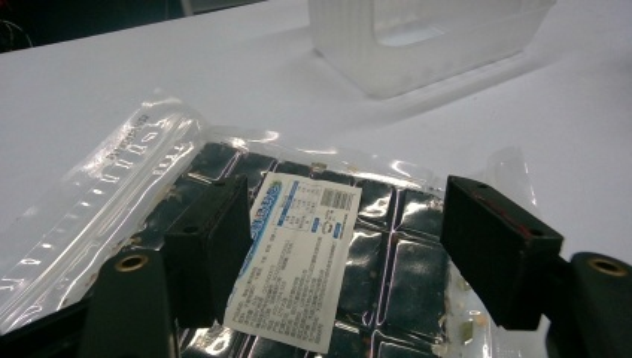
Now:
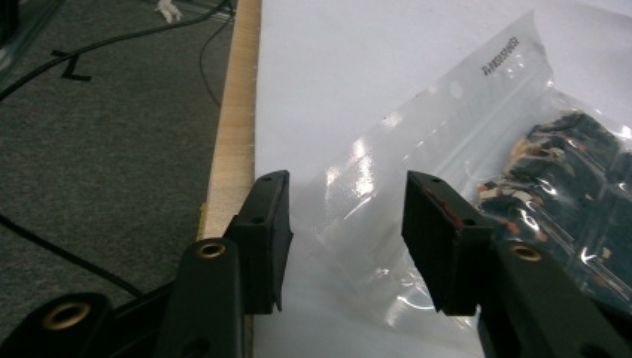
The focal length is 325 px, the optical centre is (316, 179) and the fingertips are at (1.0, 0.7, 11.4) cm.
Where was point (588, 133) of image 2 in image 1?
[208, 159]
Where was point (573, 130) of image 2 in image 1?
[199, 163]
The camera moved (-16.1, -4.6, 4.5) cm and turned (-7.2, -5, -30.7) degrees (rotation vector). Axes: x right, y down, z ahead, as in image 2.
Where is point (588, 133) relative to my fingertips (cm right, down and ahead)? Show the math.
Match in image 1: (208, 159)
Lens distortion: small
Without the rotation = (208, 159) rotated by (7.2, 5, 30.7) degrees = (271, 75)
Parallax in x = 271 − 588 = -317 px
Pixels from centre = 271 − 316 = -45 px
Depth = (focal length × move right − pixels from centre × move ahead) / parallax = (325 × (-16.1) − (-45) × 4.5) / (-317) = (-5232.5 − (-202.5)) / (-317) = -5030 / (-317) = 15.9 cm
Right of the camera ≈ 13.5 cm
Down from the camera ≈ -2.3 cm
From the fingertips = (right, down, depth) − fingertips = (13.5, -2.3, 15.9) − (1.0, 0.7, 11.4) = (12.5, -3.0, 4.5) cm
If I closed now, would that point be between the fingertips? no
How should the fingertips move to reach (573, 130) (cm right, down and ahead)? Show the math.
Match in image 1: (199, 163)
Lens distortion: small
Without the rotation = (199, 163) rotated by (7.2, 5, 30.7) degrees = (261, 74)
Parallax in x = 261 − 573 = -312 px
Pixels from centre = 261 − 316 = -55 px
Depth = (focal length × move right − pixels from centre × move ahead) / parallax = (325 × (-16.1) − (-55) × 4.5) / (-312) = (-5232.5 − (-247.5)) / (-312) = -4985 / (-312) = 16.0 cm
Right of the camera = (x − centre x) × depth / focal length = (573 − 316) × 16.0 / 325 = 12.7 cm
Down from the camera = (y − centre y) × depth / focal length = (130 − 179) × 16.0 / 325 = -2.4 cm
From the fingertips = (right, down, depth) − fingertips = (12.7, -2.4, 16.0) − (1.0, 0.7, 11.4) = (11.7, -3.1, 4.6) cm
If I closed now, would that point be between the fingertips? no
